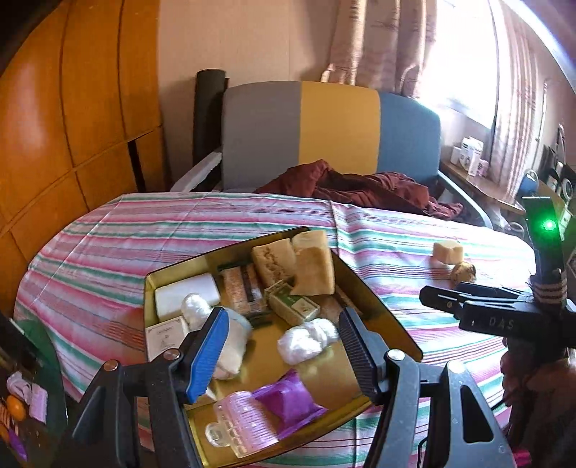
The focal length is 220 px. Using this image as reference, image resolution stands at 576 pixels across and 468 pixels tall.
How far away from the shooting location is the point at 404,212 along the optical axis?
0.537 meters

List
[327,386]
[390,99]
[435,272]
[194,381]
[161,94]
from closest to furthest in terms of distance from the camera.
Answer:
[194,381] → [327,386] → [435,272] → [390,99] → [161,94]

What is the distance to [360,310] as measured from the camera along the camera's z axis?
0.285 m

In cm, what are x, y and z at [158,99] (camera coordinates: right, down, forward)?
(-79.0, -96.6, 99.0)

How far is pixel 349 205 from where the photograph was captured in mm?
548

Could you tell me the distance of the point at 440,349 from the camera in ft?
0.771

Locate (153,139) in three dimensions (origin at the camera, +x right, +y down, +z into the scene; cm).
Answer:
(-77.0, -67.2, 103.5)

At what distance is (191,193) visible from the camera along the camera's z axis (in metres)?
0.594

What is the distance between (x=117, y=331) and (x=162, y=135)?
1.329m

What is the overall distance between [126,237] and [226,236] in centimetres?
26.7

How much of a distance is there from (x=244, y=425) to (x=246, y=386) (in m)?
0.066

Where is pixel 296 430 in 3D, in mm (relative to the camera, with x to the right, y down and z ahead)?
(13, 169, 159)

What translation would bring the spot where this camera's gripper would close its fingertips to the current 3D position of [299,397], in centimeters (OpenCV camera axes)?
(1.6, 10.0, 4.3)

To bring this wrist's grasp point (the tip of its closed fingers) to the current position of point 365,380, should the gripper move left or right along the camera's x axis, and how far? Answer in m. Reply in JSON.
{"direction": "right", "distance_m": 0.033}

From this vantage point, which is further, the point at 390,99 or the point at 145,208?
the point at 390,99

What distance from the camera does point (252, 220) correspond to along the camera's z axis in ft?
1.564

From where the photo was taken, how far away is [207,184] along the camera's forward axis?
106.3 cm

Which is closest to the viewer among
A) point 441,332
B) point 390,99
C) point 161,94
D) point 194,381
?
point 194,381

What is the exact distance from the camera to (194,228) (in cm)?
45.9

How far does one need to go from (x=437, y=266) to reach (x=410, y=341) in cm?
25.3

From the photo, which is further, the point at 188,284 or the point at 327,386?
the point at 188,284

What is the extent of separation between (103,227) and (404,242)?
0.775 m

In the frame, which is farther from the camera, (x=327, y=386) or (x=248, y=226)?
(x=248, y=226)

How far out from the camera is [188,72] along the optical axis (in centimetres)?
90.8

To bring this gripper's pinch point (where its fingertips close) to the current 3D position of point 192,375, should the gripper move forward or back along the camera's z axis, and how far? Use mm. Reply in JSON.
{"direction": "back", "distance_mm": 62}

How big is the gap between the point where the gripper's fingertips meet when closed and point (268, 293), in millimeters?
159

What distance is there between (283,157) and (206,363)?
100.4cm
